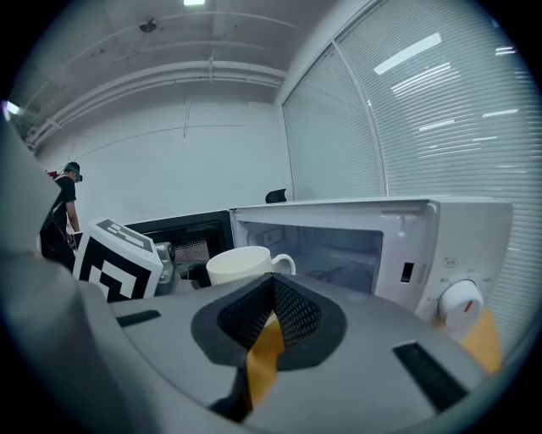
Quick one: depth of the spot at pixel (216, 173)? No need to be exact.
1.6 m.
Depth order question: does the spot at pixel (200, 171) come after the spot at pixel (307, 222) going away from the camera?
Yes.
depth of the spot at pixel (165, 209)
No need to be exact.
1.4 m.
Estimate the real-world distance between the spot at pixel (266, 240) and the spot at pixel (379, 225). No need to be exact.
0.3 m.
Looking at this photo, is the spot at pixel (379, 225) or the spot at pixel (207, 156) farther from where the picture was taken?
The spot at pixel (207, 156).
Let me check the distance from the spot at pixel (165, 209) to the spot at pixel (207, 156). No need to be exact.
0.9 m.
